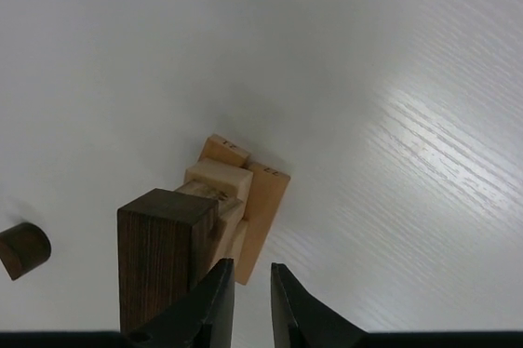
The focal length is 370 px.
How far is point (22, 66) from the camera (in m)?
0.234
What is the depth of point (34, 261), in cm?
26.9
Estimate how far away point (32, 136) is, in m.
0.250
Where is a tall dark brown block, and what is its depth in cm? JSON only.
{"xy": [166, 226], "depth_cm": 13.0}
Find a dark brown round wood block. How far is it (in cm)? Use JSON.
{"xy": [22, 247], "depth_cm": 25.9}
